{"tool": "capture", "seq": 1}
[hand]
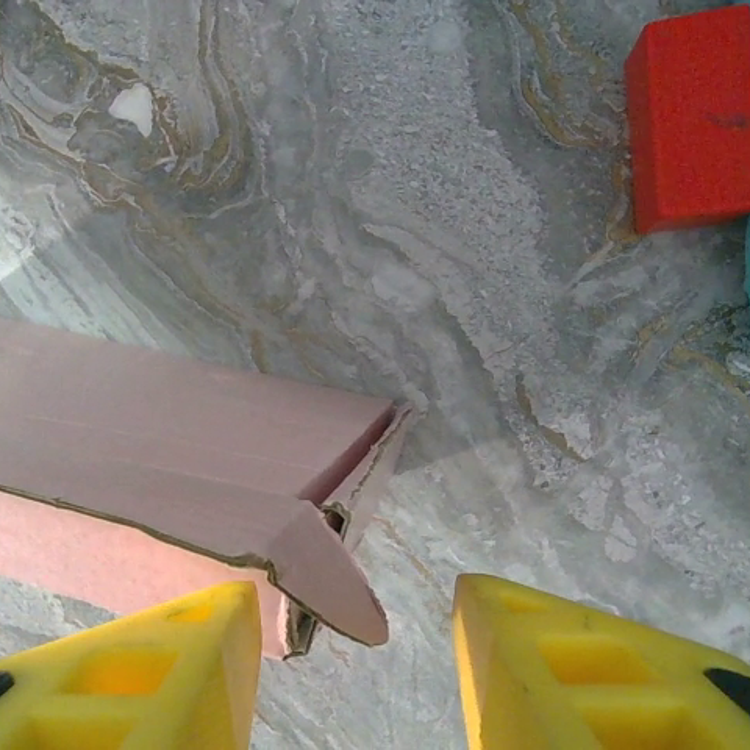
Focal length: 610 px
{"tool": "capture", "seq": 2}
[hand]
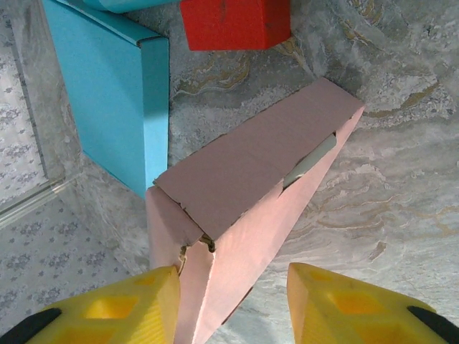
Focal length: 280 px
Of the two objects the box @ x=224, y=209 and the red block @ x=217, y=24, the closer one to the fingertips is the box.
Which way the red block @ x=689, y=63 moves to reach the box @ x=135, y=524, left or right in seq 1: left.
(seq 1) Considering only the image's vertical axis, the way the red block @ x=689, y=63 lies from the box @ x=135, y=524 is up.
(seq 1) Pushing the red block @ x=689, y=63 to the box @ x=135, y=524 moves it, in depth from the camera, closer
